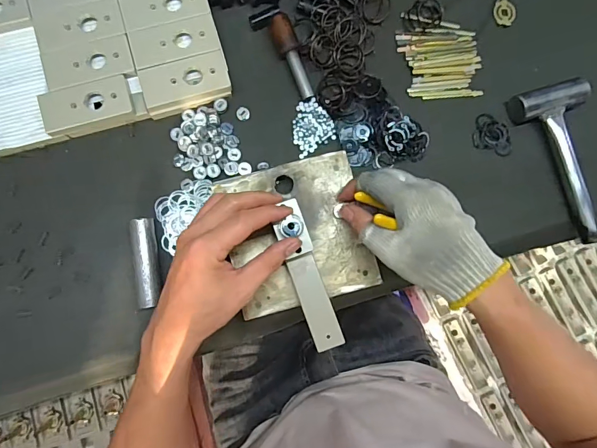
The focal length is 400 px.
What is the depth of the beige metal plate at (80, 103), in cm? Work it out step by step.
Edge pixels: (42, 119), (131, 98)
Actual span ≈ 9.7 cm
Apparent span = √((131 − 42)² + (119 − 98)²) = 91 px
Depth = focal length × actual span / apparent span = 400 × 9.7 / 91 = 42.6 cm
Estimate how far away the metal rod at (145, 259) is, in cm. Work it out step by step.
Edge pixels: (141, 218), (152, 309)
Actual span ≈ 9.8 cm
Apparent span = √((152 − 141)² + (309 − 218)²) = 92 px
Depth = focal length × actual span / apparent span = 400 × 9.8 / 92 = 42.6 cm
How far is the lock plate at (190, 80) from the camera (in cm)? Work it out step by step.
Edge pixels: (142, 96), (228, 73)
Actual span ≈ 9.6 cm
Apparent span = √((228 − 142)² + (96 − 73)²) = 89 px
Depth = focal length × actual span / apparent span = 400 × 9.6 / 89 = 43.1 cm
